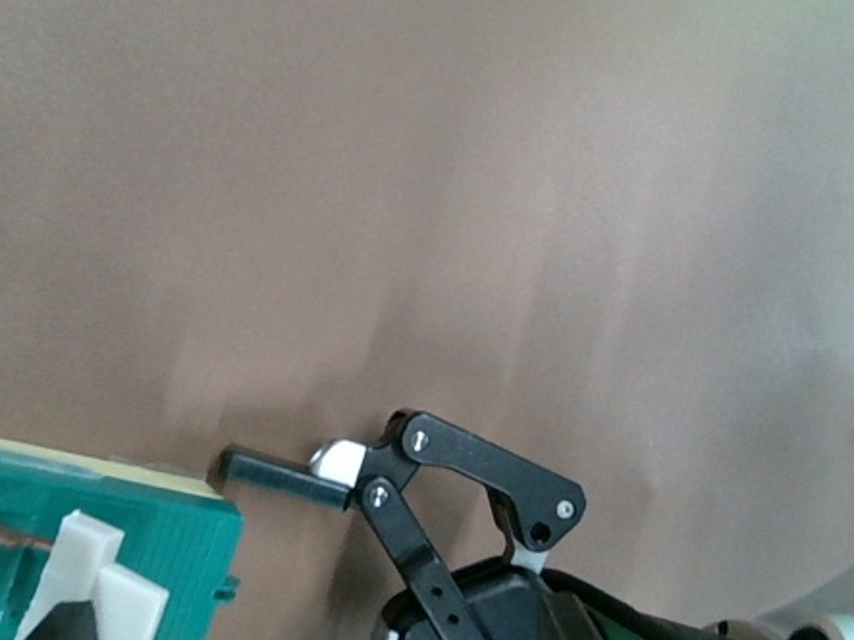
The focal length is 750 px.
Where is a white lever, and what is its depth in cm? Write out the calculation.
Location: (105, 598)
Edge pixels: (38, 583), (156, 631)
Span in the image = √((156 − 38)² + (631 − 583)²) = 127 px
Physical span ≈ 2.6 cm
Depth = focal length × physical span ÷ span in the image = 750 × 2.6 ÷ 127 = 15.4 cm
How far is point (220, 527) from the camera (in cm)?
19.1
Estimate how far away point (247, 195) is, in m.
0.22
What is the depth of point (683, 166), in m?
0.33
